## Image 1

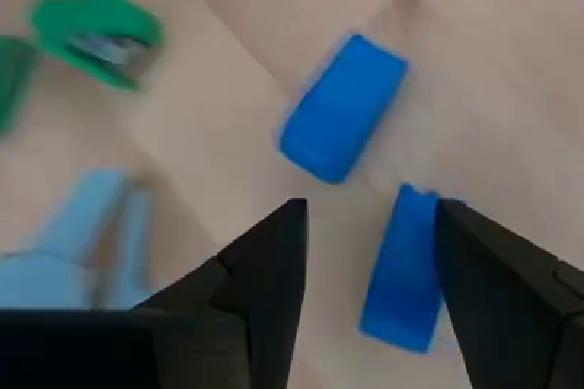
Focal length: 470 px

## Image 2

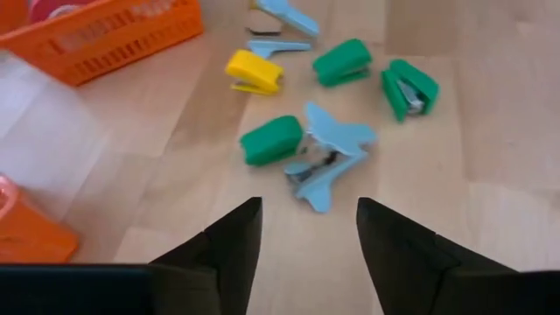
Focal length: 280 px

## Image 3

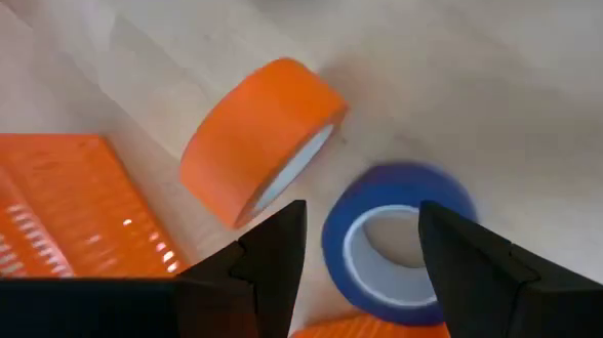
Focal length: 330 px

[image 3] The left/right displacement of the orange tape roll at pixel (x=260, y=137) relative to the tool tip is 3 centimeters to the left.
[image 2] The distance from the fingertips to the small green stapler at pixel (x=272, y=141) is 7 centimeters.
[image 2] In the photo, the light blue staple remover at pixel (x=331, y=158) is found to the right of the gripper.
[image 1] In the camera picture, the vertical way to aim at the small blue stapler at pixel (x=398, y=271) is down.
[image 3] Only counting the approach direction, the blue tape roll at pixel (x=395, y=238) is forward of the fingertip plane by 3 centimeters.
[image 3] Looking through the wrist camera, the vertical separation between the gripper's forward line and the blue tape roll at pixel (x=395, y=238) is 3 centimeters down.
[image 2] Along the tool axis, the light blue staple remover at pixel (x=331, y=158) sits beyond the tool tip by 5 centimeters.
